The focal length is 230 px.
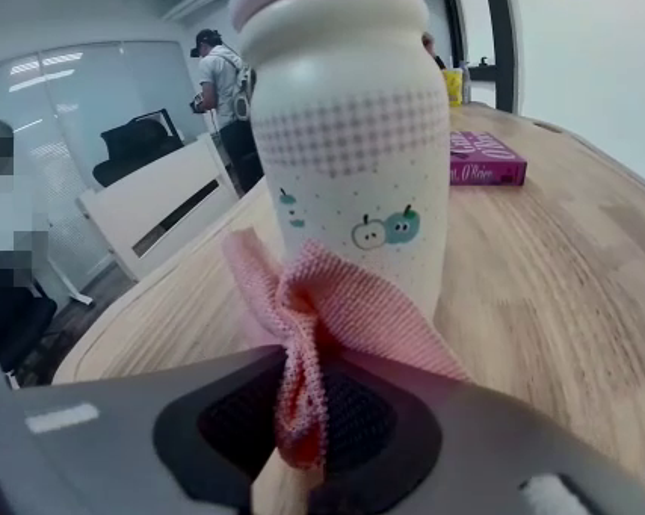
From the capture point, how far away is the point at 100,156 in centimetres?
163.8

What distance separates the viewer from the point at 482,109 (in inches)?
26.06

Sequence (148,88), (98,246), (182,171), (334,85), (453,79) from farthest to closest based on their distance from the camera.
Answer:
(148,88) > (98,246) > (453,79) > (182,171) > (334,85)

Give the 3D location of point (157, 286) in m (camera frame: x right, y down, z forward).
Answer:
(-0.177, 0.035, 0.212)

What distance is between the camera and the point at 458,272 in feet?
0.51

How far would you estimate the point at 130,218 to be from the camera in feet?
0.94

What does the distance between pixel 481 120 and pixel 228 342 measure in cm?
79.1

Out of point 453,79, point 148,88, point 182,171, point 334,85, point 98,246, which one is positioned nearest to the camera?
point 334,85

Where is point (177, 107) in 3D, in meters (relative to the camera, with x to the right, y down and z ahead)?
(-2.110, -2.152, 2.500)

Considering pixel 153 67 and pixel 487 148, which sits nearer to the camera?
pixel 487 148

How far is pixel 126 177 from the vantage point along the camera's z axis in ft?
0.92

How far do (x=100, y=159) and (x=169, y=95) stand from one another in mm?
1458

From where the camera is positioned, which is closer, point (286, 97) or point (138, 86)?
point (286, 97)

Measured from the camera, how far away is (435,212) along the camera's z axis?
0.08 metres

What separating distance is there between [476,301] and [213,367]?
15.2 centimetres

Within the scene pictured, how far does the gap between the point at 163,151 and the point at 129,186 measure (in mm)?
862

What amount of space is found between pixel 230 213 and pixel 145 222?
6.19 inches

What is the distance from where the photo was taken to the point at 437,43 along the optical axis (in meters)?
1.35

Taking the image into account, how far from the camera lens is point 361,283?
0.10 meters

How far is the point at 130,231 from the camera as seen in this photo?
285mm

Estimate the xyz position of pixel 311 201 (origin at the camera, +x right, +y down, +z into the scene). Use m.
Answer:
(-0.004, -0.019, 0.076)

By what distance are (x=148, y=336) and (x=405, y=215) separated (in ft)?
0.69

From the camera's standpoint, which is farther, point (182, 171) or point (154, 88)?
point (154, 88)
